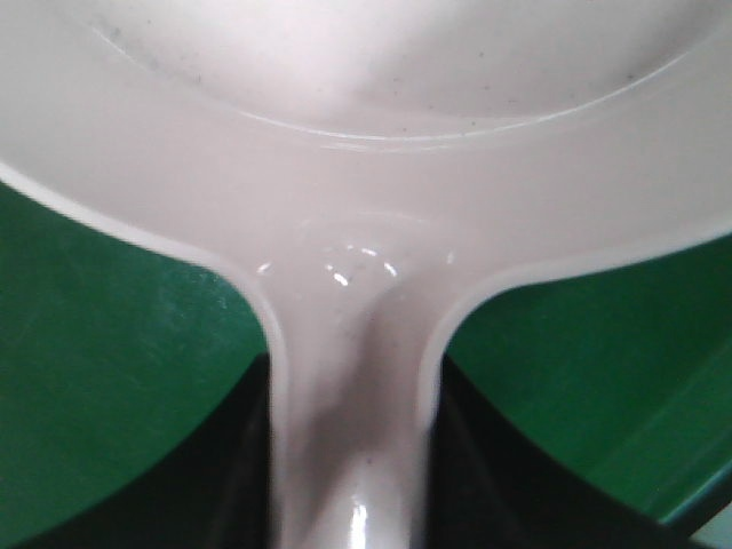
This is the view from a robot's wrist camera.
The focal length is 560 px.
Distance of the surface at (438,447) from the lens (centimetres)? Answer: 8 cm
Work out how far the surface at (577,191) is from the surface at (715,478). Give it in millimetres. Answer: 141 mm
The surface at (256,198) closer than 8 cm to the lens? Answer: no
